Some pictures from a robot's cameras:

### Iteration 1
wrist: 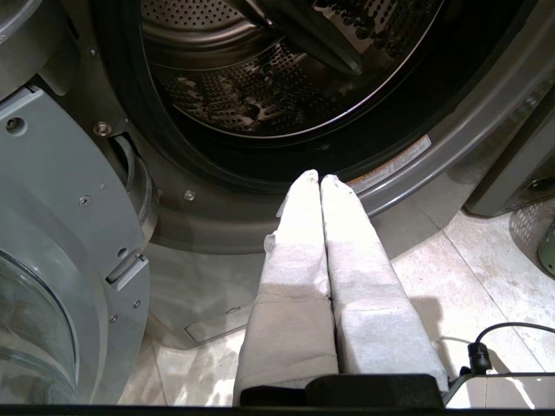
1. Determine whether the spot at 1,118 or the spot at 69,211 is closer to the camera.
The spot at 1,118
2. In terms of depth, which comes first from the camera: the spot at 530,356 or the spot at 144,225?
The spot at 144,225
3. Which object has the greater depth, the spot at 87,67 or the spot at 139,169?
The spot at 139,169

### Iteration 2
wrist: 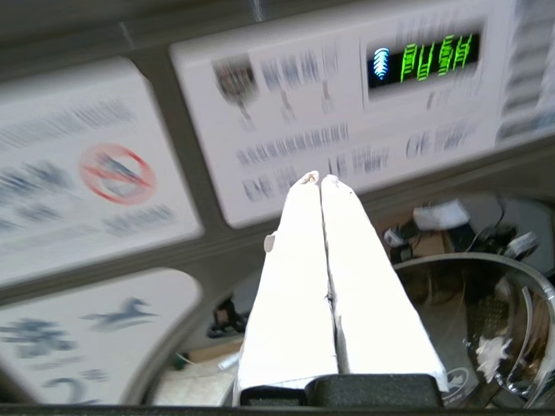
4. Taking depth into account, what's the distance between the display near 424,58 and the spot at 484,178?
123 mm
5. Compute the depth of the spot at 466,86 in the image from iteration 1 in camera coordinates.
444 mm
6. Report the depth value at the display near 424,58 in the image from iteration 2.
222 mm
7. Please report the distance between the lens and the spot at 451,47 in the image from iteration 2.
224 mm
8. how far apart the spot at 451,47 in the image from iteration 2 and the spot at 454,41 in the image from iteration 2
4 mm
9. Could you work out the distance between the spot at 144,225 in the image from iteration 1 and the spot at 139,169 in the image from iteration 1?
47 mm
